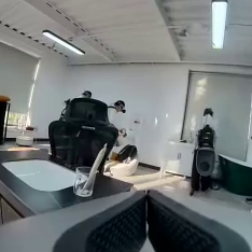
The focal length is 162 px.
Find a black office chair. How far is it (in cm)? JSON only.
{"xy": [84, 135], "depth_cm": 113.2}
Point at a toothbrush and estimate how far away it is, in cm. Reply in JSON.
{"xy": [98, 157], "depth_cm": 59.0}
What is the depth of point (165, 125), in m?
3.893
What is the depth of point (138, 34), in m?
3.205
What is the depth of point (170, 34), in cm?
278.3
